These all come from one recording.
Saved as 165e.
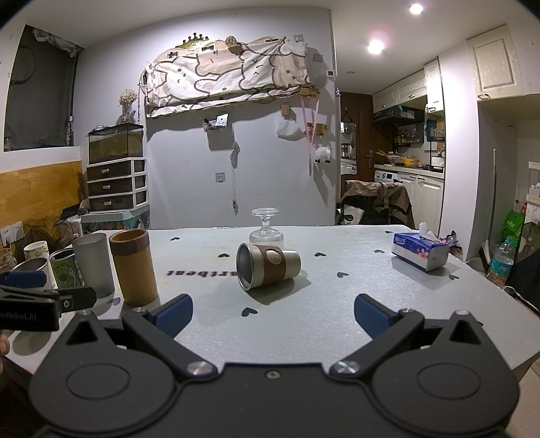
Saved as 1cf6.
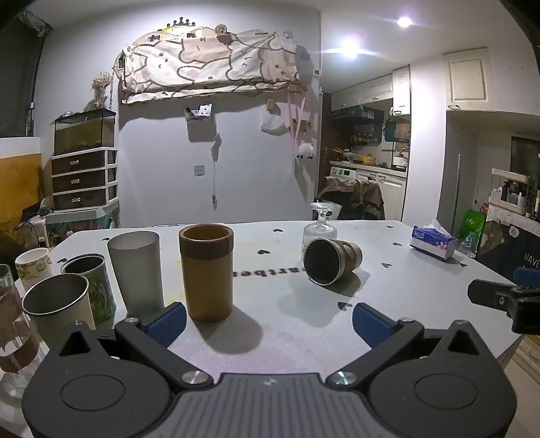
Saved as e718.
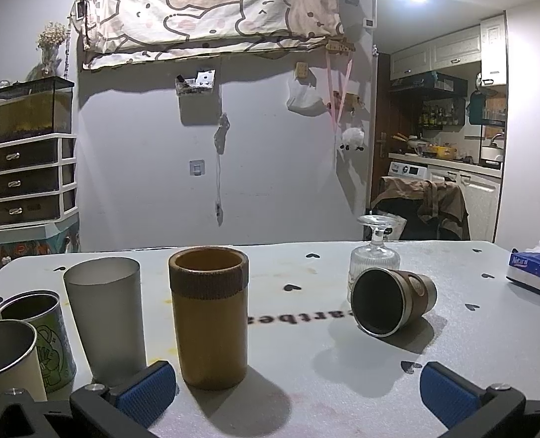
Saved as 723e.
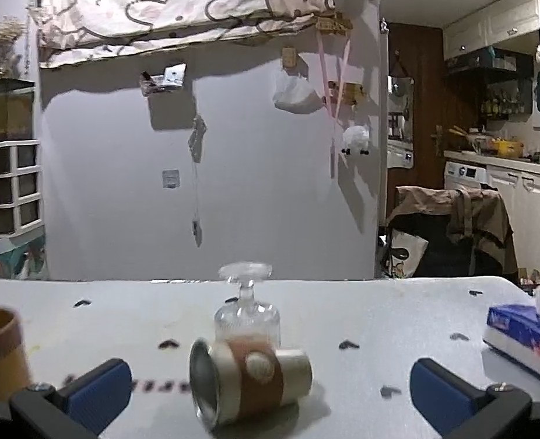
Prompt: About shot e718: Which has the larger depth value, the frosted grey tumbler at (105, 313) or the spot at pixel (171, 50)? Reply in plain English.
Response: I'd go with the spot at pixel (171, 50).

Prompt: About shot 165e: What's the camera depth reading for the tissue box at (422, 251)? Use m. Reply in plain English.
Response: 0.482 m or so.

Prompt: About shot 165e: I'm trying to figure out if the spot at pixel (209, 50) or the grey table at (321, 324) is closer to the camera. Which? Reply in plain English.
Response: Should be the grey table at (321, 324).

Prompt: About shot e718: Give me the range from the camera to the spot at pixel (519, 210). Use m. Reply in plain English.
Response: It's roughly 1.807 m from the lens.

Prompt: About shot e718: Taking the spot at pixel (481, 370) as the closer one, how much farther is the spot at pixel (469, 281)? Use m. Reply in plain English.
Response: Something like 0.277 m.

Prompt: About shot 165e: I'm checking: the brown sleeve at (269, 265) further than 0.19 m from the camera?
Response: Yes.

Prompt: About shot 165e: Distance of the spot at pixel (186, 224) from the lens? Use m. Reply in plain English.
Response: Depth: 1.462 m.

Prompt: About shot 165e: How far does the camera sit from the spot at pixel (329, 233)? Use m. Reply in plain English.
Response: The camera is 0.775 m from the spot at pixel (329, 233).

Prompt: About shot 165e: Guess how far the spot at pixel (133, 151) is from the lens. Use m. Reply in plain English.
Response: Roughly 1.194 m.

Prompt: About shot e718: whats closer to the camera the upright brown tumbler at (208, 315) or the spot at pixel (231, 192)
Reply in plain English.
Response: It's the upright brown tumbler at (208, 315).

